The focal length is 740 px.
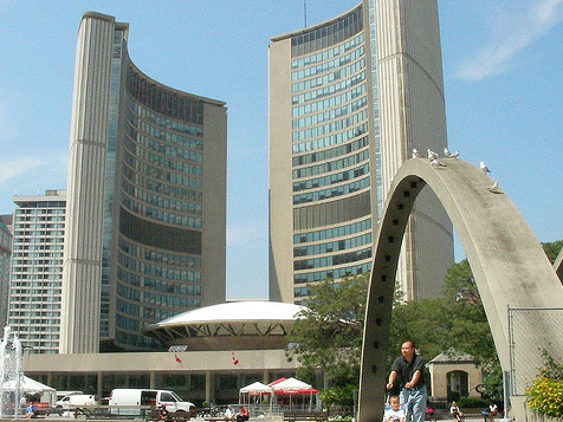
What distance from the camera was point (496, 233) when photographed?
14.6 m

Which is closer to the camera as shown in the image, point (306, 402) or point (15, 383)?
point (15, 383)

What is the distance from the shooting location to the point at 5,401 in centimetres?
5079

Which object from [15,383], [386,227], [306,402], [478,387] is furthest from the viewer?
[306,402]

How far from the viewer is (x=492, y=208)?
15.3 m

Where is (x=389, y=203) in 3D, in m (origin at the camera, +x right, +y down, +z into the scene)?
(3.09, -0.20, 21.13)

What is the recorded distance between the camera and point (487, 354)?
138 feet

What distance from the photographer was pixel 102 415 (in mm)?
37191

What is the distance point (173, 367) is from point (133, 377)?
940 cm

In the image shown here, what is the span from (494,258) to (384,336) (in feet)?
33.6

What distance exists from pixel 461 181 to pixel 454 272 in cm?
3085

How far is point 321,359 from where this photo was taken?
45.9 m

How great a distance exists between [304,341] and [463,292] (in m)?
10.3

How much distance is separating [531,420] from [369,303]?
12.3 metres

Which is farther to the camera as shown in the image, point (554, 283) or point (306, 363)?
point (306, 363)

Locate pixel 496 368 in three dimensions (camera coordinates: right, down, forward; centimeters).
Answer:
(1213, 889, 4196)

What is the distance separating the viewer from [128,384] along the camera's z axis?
3117 inches

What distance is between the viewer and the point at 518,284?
13.5 m

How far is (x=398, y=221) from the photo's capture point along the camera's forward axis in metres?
21.8

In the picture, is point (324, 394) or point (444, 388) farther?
point (444, 388)

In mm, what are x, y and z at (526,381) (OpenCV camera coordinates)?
(3991, 2769, 12071)

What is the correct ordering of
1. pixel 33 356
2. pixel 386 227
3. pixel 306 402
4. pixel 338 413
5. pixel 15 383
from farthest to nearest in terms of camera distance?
1. pixel 33 356
2. pixel 306 402
3. pixel 15 383
4. pixel 338 413
5. pixel 386 227

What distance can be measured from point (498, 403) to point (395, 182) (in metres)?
23.9
